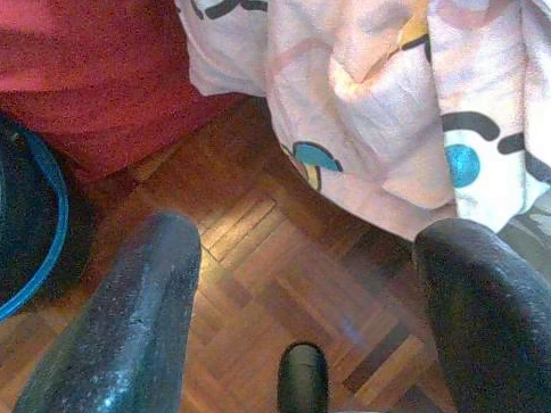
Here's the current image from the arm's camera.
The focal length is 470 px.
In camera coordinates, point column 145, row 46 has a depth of 41.7 cm.
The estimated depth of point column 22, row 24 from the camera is 32.7 cm.
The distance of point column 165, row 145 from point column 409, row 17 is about 47.3 cm.
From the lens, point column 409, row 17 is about 21.7 cm away.
